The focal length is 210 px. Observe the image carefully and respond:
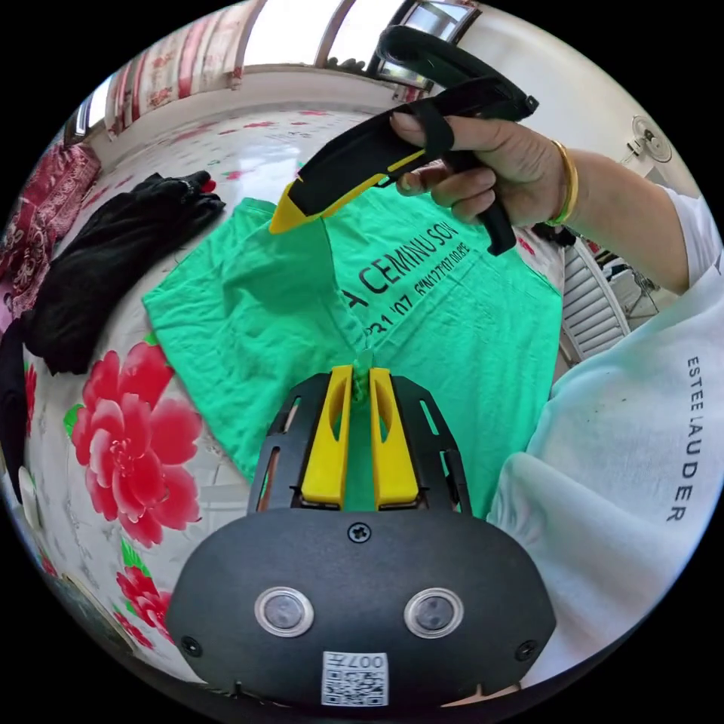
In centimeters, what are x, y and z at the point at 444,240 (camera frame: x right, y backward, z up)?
(15.2, -34.3, 24.3)

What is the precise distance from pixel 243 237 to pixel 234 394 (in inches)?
7.92

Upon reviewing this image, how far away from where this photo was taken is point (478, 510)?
186 mm

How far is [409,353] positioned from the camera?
9.17 inches

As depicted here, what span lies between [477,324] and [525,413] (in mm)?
144

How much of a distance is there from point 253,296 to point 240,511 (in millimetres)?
205

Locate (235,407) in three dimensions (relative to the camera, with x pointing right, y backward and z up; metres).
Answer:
(-0.109, -0.160, -0.033)

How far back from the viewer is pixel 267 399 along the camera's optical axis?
0.166m

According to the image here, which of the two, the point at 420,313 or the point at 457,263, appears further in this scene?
the point at 457,263

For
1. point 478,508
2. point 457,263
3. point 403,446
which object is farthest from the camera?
point 457,263

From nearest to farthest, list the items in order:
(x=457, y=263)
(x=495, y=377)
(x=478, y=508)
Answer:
1. (x=478, y=508)
2. (x=495, y=377)
3. (x=457, y=263)

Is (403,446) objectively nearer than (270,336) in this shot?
Yes

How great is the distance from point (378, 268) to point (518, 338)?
0.822ft

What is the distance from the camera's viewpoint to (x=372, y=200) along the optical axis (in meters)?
0.328

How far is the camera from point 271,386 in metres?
0.170

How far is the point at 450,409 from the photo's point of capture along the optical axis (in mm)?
219

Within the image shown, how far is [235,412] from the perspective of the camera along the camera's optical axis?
0.159 meters

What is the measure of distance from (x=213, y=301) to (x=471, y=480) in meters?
0.338

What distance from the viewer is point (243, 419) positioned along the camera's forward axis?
6.24 inches

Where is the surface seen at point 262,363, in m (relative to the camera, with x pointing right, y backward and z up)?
(-0.088, -0.173, 0.005)

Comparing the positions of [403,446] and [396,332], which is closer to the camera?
[403,446]

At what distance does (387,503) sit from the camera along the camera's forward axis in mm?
61

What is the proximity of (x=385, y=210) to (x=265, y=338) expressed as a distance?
329 millimetres
